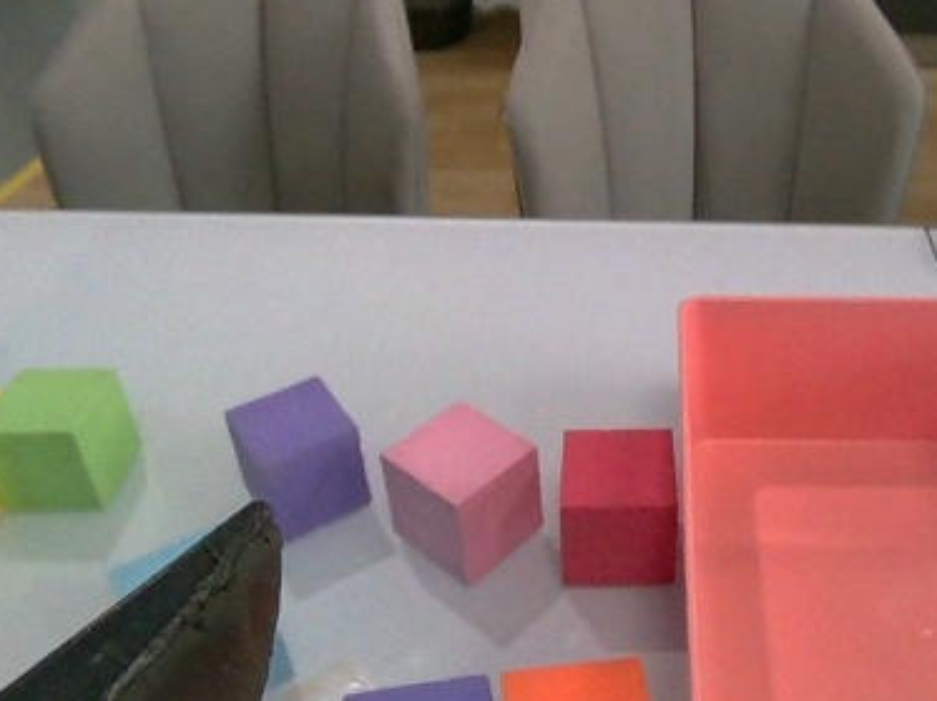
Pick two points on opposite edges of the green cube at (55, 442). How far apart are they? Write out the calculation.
Physical size ~ 8.3 cm
Edge pixels: (55, 370), (55, 508)
Size in the image = 508 - 370 = 138 px
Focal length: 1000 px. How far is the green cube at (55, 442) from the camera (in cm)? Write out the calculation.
Depth = focal length * physical size / size in the image = 1000 * 8.3 / 138 = 60.1 cm
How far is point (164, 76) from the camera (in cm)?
121.6
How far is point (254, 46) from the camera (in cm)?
120.3
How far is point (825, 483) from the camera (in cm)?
60.4
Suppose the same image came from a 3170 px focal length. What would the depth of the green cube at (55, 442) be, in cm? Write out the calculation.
Depth = focal length * physical size / size in the image = 3170 * 8.3 / 138 = 190.7 cm
